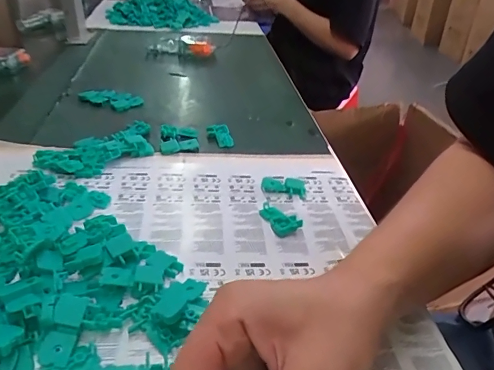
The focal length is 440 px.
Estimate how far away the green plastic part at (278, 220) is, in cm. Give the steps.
Endpoints: (259, 211), (296, 230)
True size: about 3.8 cm
Size in pixels = sqrt((296 - 259)^2 + (230 - 211)^2) = 42 px
Distance from the camera = focal length * true size / size in pixels = 440 * 3.8 / 42 = 39.8 cm
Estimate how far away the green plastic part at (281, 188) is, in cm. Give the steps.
Endpoints: (261, 182), (305, 189)
True size: about 4.5 cm
Size in pixels = sqrt((305 - 261)^2 + (189 - 182)^2) = 45 px
Distance from the camera = focal length * true size / size in pixels = 440 * 4.5 / 45 = 44.0 cm
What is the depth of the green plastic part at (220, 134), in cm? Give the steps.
Endpoints: (207, 136), (232, 136)
True size: about 2.9 cm
Size in pixels = 232 - 207 = 25 px
Distance from the camera = focal length * true size / size in pixels = 440 * 2.9 / 25 = 51.0 cm
